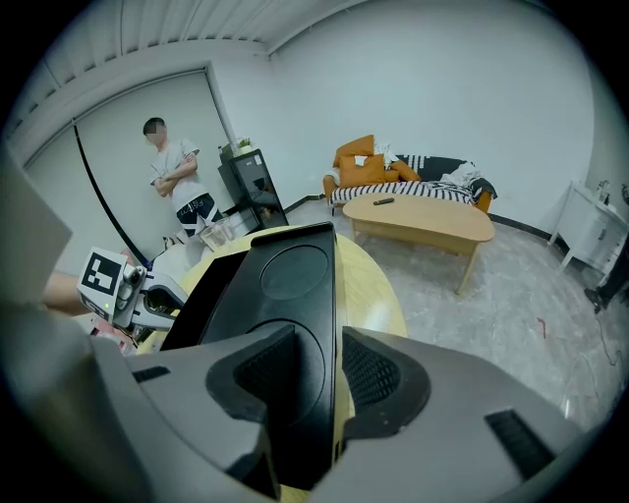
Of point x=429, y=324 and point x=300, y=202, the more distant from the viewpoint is point x=300, y=202.
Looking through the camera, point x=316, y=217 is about seven feet away.
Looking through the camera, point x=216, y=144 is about five feet away.
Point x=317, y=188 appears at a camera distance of eight feet.
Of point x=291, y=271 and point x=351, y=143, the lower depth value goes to point x=291, y=271.
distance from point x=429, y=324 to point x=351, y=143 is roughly seven feet
